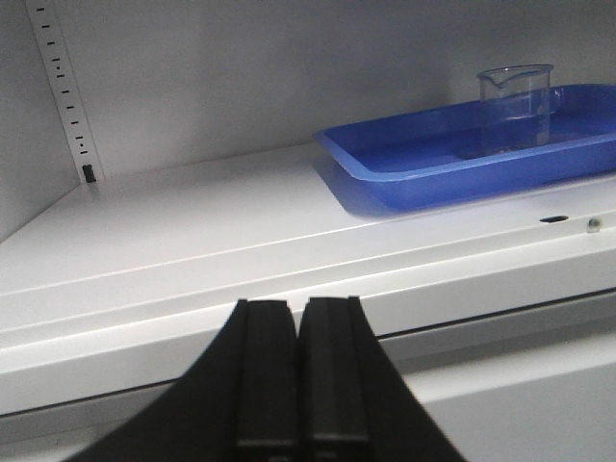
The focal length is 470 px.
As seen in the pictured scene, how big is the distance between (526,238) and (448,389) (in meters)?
0.094

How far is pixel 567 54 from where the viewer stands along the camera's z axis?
67.4 cm

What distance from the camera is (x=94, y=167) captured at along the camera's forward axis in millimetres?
628

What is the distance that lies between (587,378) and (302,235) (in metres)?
0.182

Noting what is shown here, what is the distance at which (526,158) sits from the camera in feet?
1.003

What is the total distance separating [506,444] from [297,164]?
345mm

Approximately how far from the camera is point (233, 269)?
0.287m

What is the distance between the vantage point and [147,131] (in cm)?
62.5

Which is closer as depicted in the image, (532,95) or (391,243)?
(391,243)

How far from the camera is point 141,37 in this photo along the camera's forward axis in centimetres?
59.2

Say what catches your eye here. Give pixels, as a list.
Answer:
- clear beaker (517, 105)

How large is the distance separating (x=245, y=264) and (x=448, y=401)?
0.448 ft

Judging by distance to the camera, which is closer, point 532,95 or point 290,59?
point 532,95

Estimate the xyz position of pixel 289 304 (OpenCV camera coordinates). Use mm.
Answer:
(-5, 49, 246)

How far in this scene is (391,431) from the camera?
71 mm

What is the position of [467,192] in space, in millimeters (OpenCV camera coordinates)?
(114, -12, 322)

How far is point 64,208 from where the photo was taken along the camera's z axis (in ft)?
1.681

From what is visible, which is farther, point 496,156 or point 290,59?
point 290,59
